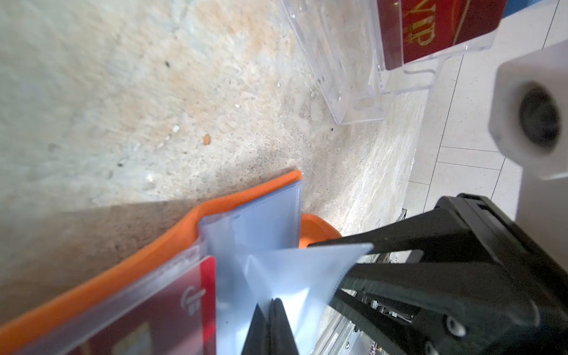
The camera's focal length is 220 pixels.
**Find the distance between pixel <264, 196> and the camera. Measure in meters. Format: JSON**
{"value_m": 0.107}

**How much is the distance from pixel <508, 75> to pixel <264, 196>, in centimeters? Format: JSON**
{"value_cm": 9.7}

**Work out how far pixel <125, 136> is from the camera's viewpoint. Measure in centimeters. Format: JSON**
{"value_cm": 5.8}

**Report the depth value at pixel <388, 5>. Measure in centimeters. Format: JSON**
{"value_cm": 11.6}

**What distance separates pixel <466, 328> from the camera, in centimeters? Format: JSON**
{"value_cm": 8.8}

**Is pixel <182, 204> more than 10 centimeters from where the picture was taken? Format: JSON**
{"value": false}

